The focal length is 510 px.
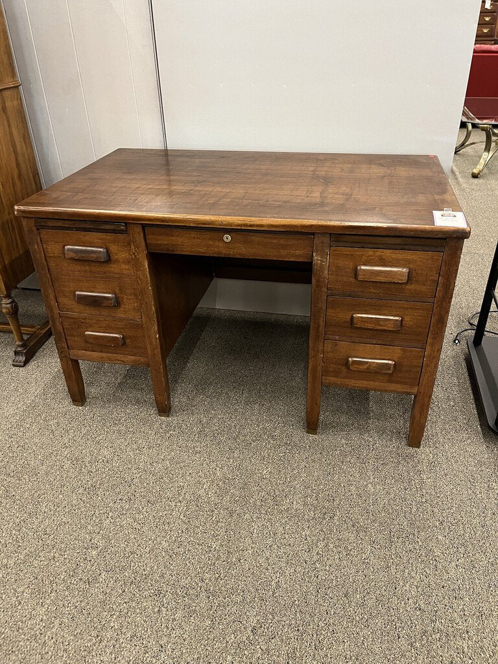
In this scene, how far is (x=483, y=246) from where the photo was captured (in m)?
2.76

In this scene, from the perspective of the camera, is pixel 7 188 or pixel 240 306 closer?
pixel 7 188

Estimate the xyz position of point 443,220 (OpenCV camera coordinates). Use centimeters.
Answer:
(45, -26, 120)

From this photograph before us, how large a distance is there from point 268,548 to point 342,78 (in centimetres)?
146

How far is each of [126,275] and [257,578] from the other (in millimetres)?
848

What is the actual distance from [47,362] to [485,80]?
4987 mm

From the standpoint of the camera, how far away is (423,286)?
126cm

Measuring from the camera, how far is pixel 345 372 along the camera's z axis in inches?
57.1

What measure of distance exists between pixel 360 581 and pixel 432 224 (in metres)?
0.84

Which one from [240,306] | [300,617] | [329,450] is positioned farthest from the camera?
[240,306]

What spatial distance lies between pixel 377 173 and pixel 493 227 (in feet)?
5.83

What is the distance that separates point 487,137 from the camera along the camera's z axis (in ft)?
12.6

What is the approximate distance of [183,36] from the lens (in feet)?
5.68

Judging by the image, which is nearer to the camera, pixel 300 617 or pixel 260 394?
pixel 300 617

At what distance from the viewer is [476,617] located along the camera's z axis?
1105 mm

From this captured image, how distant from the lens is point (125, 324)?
4.99 ft

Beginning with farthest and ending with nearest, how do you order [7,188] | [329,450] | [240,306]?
1. [240,306]
2. [7,188]
3. [329,450]

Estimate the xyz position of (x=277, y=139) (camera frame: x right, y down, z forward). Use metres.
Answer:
(0.10, -0.69, 1.83)

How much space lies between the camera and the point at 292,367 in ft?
6.21

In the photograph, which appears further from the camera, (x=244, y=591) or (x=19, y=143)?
(x=19, y=143)

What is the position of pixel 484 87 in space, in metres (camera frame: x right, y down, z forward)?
(2.29, -2.38, 5.00)

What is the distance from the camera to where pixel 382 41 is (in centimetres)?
162

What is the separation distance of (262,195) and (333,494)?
832 mm
